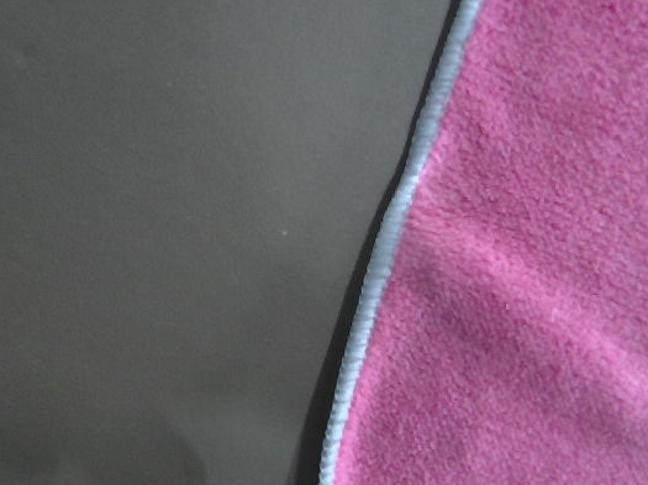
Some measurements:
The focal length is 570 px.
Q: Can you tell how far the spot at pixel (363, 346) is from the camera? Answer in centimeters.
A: Approximately 16.7 cm.
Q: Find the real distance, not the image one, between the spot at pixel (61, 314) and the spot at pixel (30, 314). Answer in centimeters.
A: I'd say 0.8 cm.
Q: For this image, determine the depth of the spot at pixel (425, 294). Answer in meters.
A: 0.168 m.
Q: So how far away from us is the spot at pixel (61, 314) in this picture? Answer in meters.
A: 0.159 m.
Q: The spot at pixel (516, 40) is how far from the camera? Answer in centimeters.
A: Roughly 16.9 cm.
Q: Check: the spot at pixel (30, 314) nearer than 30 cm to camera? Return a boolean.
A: True
